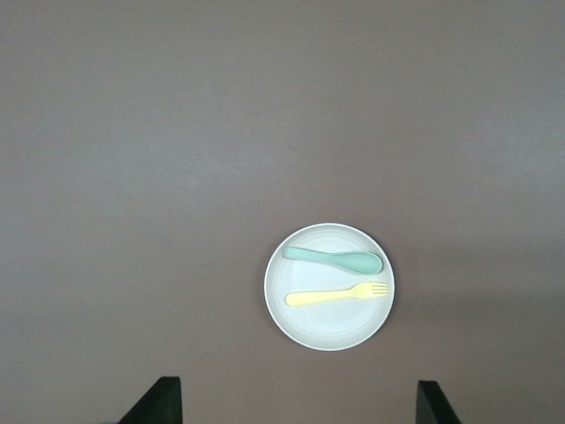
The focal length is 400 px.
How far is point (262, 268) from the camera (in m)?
0.63
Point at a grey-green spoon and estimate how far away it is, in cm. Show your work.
Pixel: (359, 262)
Edges: (287, 258), (383, 264)
Size in the image = √((383 - 287)² + (264 - 258)²) = 96 px
Actual size ≈ 14.7 cm
Distance = focal length × actual size / size in the image = 400 × 14.7 / 96 = 61.2 cm
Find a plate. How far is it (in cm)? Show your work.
Pixel: (334, 325)
Edges: (264, 286), (394, 286)
Size in the image = 394 - 264 = 130 px
Actual size ≈ 20.2 cm
Distance = focal length × actual size / size in the image = 400 × 20.2 / 130 = 62.2 cm
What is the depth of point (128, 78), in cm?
59.4
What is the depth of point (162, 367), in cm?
65.3
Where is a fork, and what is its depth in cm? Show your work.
Pixel: (366, 289)
Edges: (286, 301), (387, 287)
Size in the image = √((387 - 286)² + (301 - 287)²) = 102 px
Actual size ≈ 15.9 cm
Distance = focal length × actual size / size in the image = 400 × 15.9 / 102 = 62.4 cm
